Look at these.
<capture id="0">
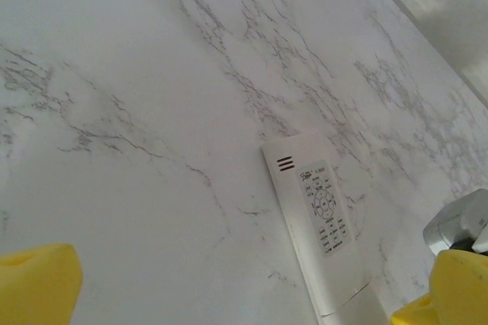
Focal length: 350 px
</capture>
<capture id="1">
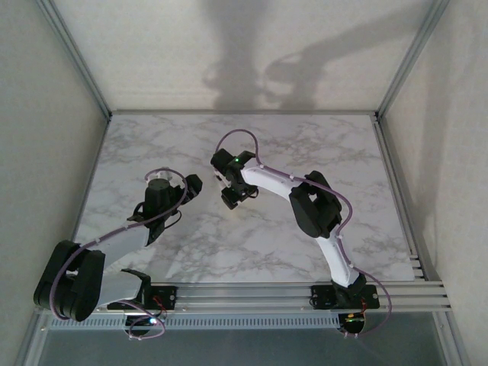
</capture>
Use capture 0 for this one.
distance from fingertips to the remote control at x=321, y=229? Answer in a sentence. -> Measured at the fingertips, my distance to the remote control at x=321, y=229 is 0.142 metres.
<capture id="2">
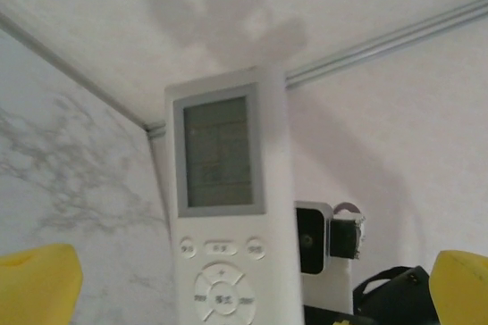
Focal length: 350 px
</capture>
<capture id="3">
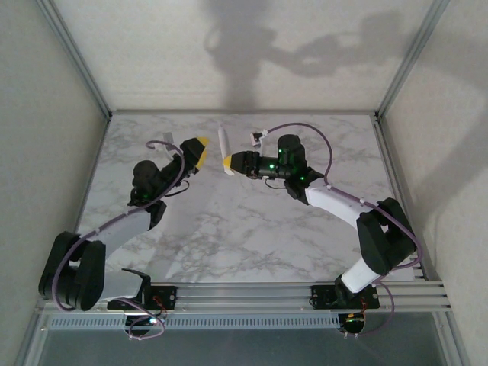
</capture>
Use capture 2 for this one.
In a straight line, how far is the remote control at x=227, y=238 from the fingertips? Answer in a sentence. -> The distance from the fingertips to the remote control at x=227, y=238 is 0.040 metres.
